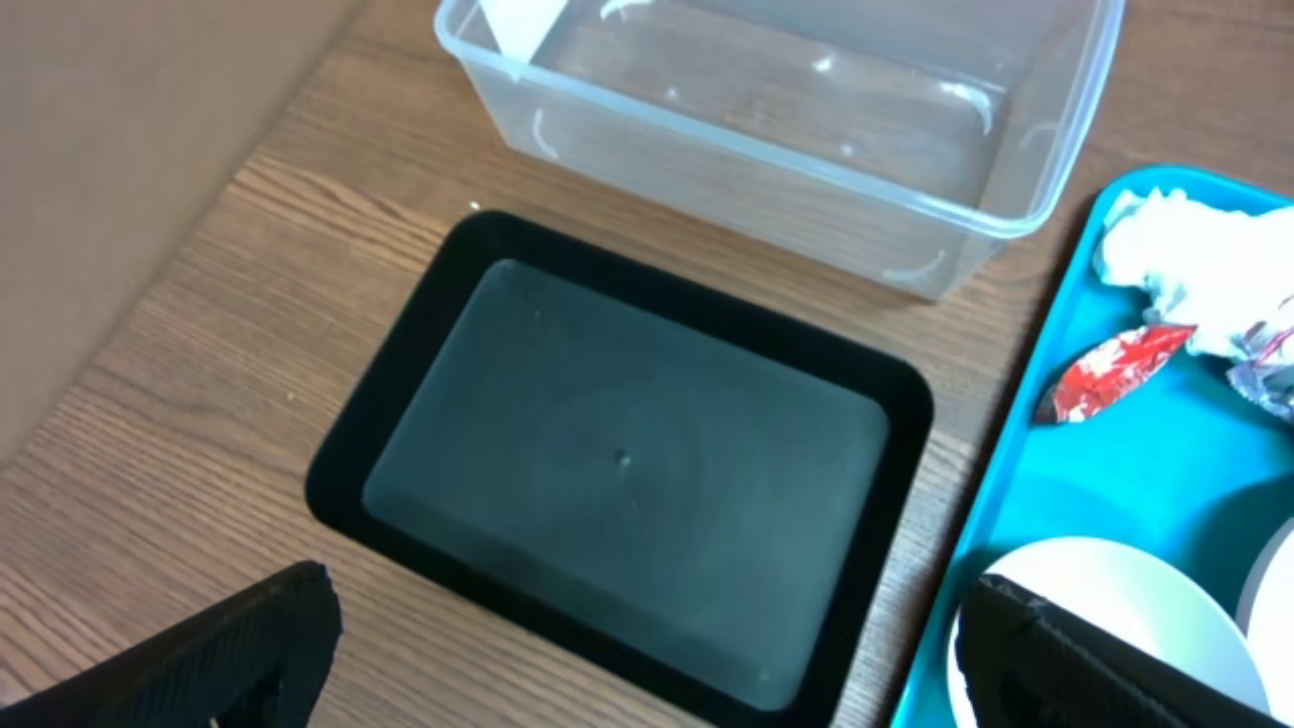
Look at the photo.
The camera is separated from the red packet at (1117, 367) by 33 centimeters.
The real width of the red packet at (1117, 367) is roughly 3 centimeters.
